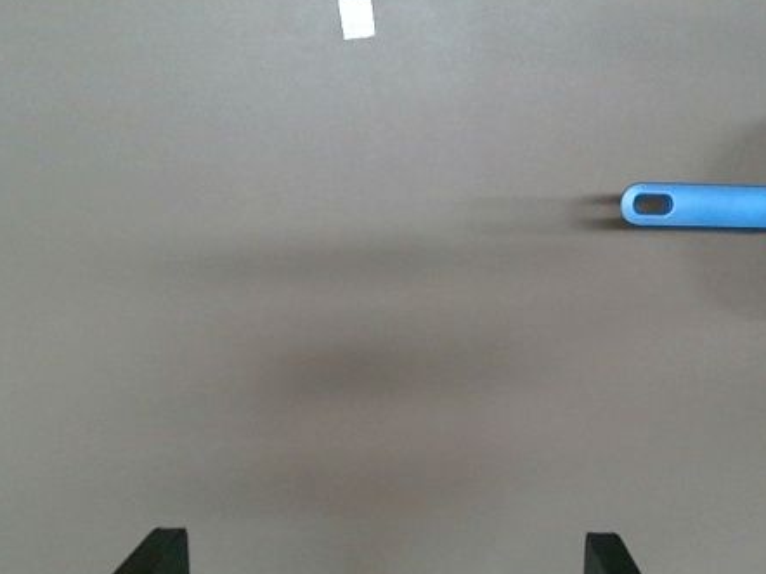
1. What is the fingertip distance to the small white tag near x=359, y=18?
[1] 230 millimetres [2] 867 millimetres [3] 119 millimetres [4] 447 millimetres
4
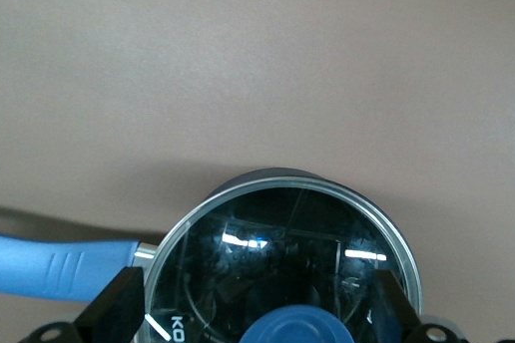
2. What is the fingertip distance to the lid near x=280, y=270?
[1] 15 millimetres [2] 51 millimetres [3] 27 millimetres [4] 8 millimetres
2
